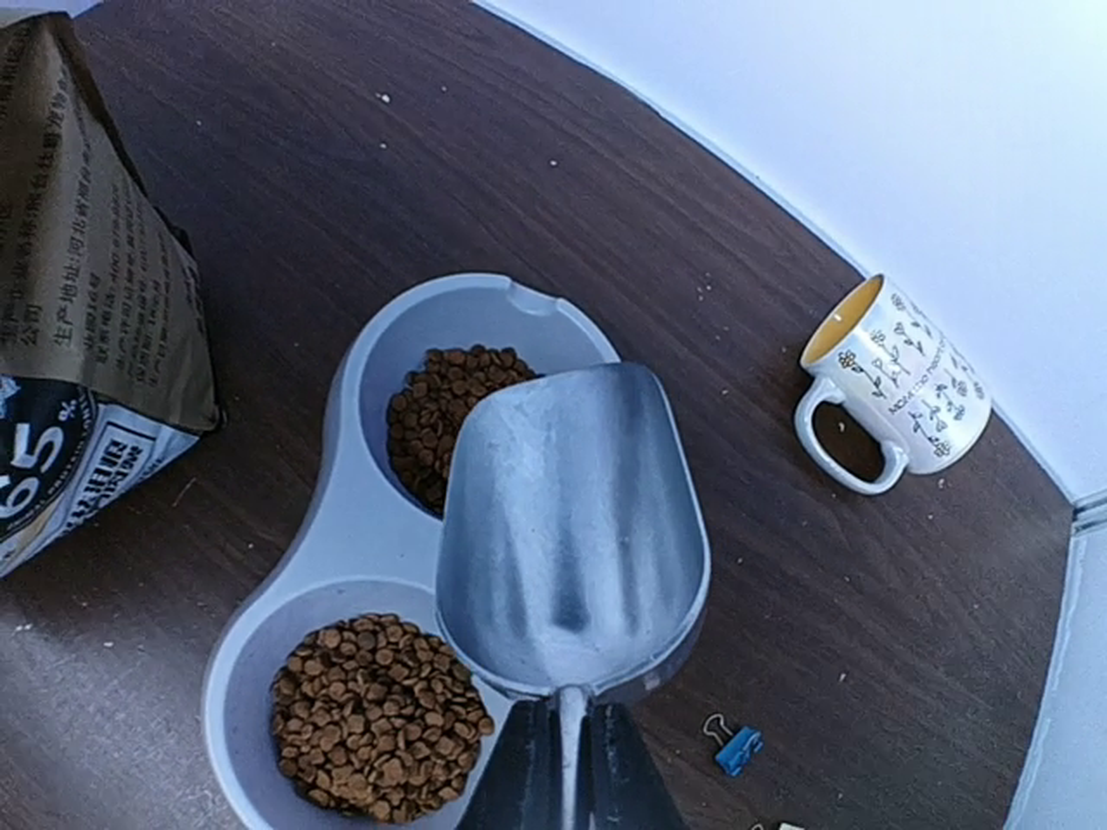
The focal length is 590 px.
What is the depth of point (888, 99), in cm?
36.7
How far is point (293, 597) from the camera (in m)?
0.20
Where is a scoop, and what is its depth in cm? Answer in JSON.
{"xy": [575, 561], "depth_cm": 11.8}
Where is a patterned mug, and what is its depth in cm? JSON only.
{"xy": [877, 358], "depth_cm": 32.3}
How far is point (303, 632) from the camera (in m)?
0.23
